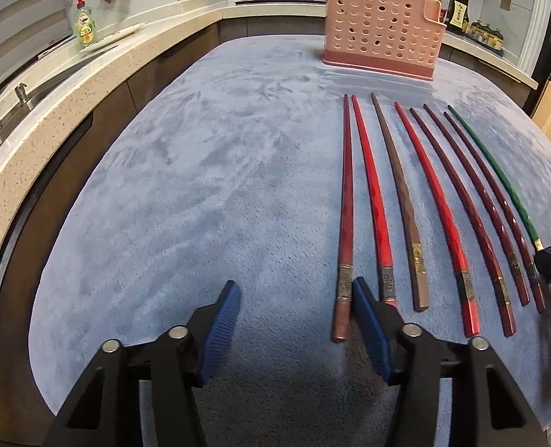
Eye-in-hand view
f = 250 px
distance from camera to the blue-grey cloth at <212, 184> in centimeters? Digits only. 16.5
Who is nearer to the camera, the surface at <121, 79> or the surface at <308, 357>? surface at <308, 357>
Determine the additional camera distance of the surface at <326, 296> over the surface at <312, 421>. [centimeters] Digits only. 3.5
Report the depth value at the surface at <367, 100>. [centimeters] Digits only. 22.9
